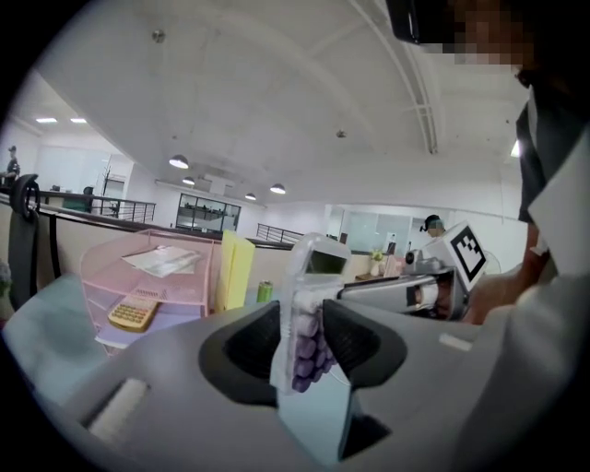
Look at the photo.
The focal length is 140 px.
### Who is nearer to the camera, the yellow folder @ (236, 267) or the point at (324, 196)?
The yellow folder @ (236, 267).

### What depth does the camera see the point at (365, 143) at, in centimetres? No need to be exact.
Its depth is about 299 centimetres.

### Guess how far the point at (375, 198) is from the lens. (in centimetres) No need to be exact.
314 centimetres, roughly.

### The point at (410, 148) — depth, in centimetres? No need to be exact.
It's 250 centimetres away.

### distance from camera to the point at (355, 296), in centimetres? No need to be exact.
It's 13 centimetres away.

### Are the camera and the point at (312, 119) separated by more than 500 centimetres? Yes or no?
no

